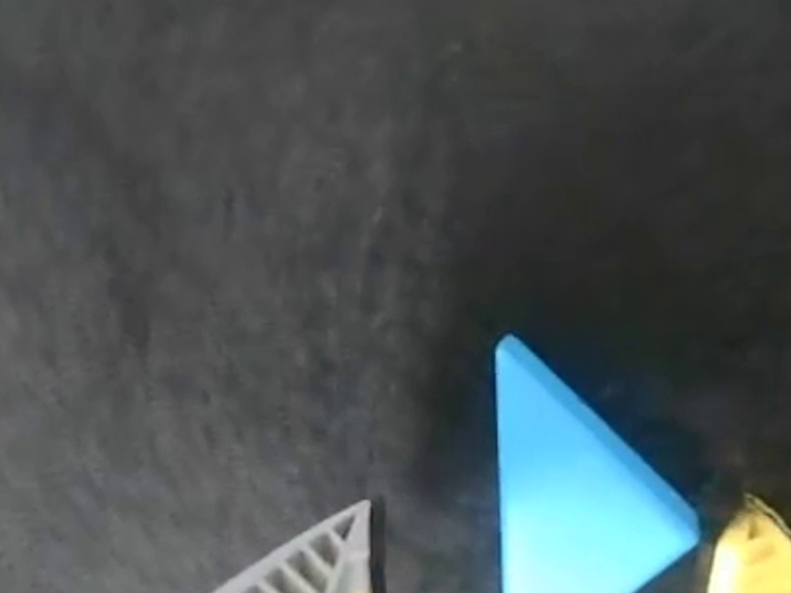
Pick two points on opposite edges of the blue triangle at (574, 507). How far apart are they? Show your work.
Actual size ≈ 2.6 cm
Edge pixels: (499, 509), (693, 504)
Size in the image = √((693 - 499)² + (509 - 504)²) = 194 px
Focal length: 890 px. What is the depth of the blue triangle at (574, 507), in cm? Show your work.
Distance from the camera = focal length × actual size / size in the image = 890 × 2.6 / 194 = 11.9 cm
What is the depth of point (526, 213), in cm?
11.6
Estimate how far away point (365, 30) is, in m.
0.11
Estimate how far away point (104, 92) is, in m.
0.13
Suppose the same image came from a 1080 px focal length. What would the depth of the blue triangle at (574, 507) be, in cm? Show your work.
Distance from the camera = focal length × actual size / size in the image = 1080 × 2.6 / 194 = 14.5 cm
